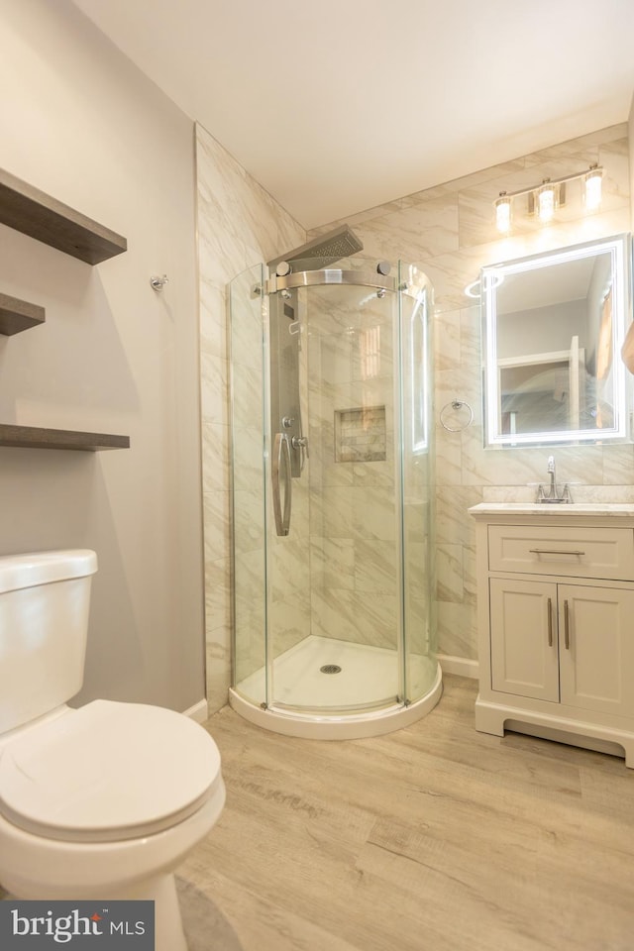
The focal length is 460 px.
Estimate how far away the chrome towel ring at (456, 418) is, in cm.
239.1
